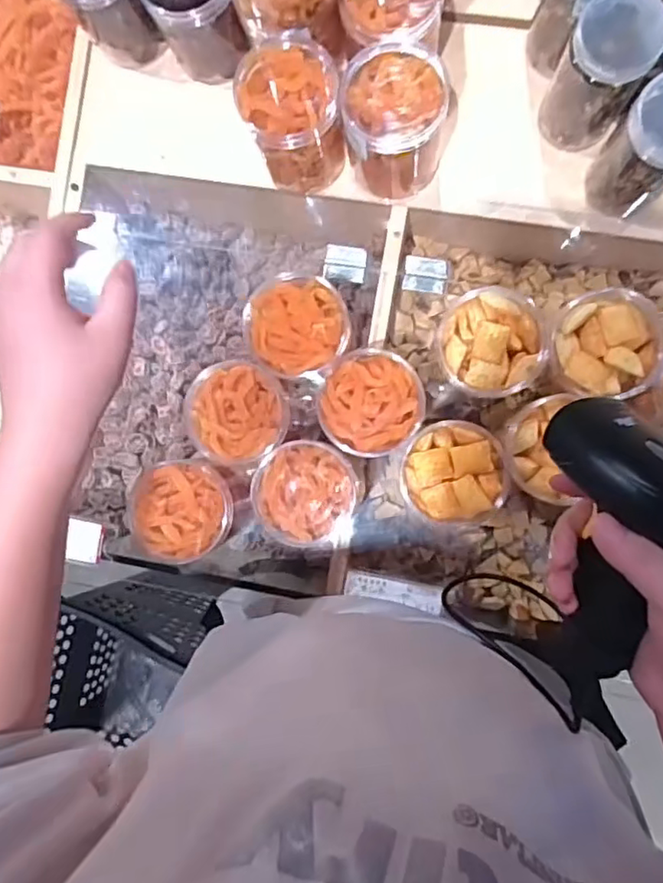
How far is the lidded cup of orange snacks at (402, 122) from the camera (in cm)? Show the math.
Opposite edges: (395, 43), (395, 201)
Physical size ≈ 13.8 cm
Size in pixels = 201 − 43 = 158 px
Focal length ≈ 610 px
Distance = focal length × physical size / size in pixels = 610 × 13.8 / 158 = 53.3 cm
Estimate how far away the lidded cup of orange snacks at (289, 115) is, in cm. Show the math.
Opposite edges: (291, 36), (291, 191)
Physical size ≈ 13.8 cm
Size in pixels = 191 − 36 = 155 px
Distance = focal length × physical size / size in pixels = 610 × 13.8 / 155 = 54.3 cm
